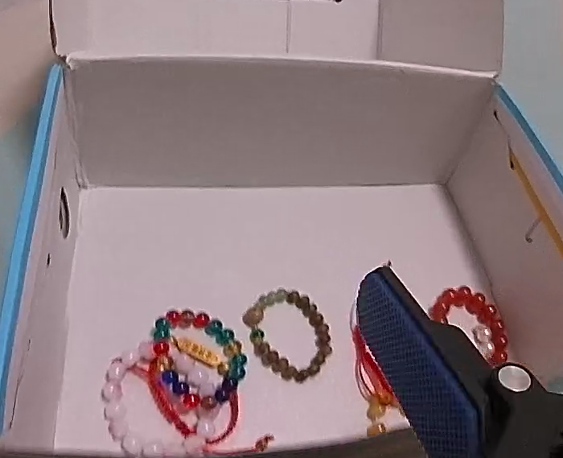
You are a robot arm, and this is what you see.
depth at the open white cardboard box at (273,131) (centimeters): 35
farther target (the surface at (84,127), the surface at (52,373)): surface at (84,127)
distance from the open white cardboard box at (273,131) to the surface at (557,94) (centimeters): 56
